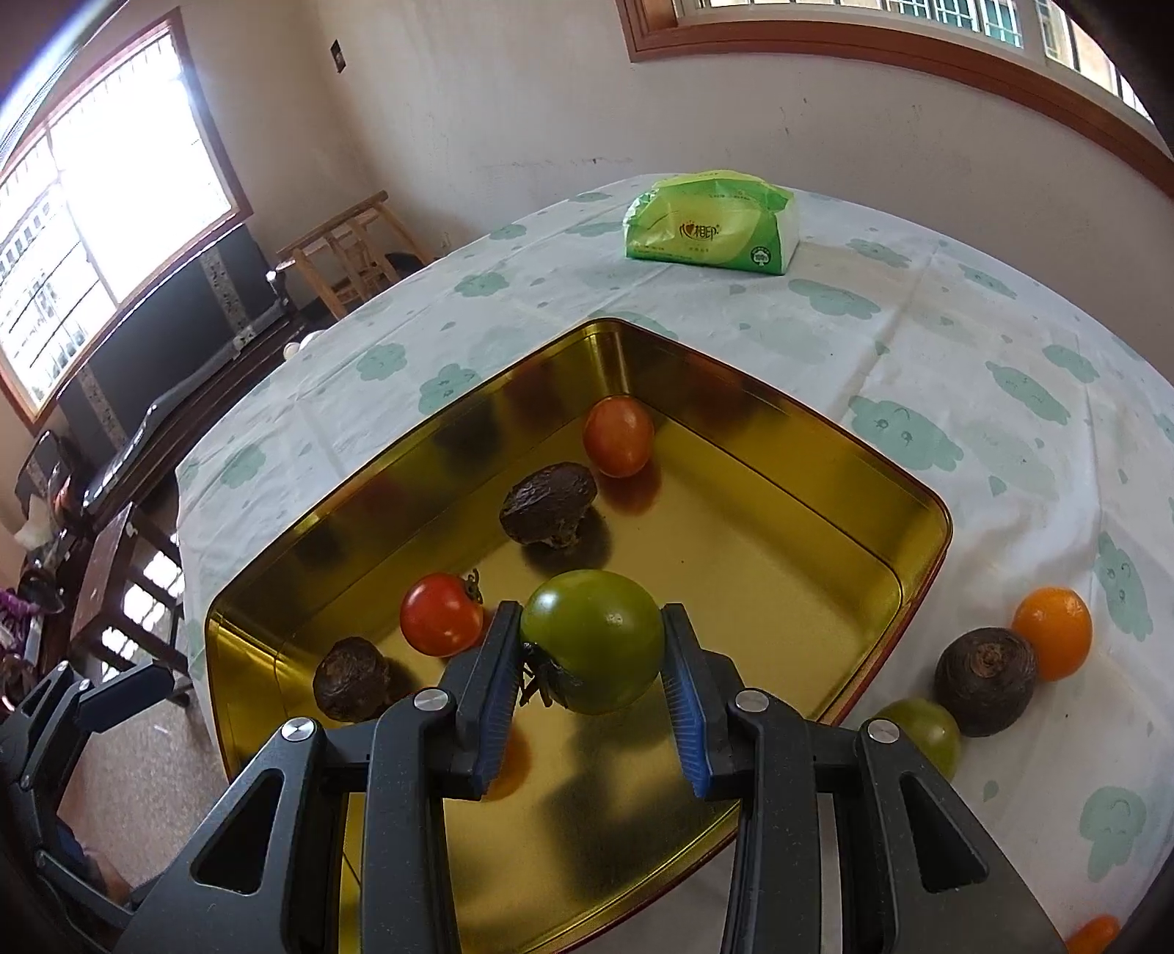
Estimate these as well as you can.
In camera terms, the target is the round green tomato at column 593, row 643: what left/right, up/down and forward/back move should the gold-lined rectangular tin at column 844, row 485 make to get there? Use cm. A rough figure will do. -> left 9 cm, down 4 cm, back 4 cm
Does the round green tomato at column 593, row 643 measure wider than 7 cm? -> no
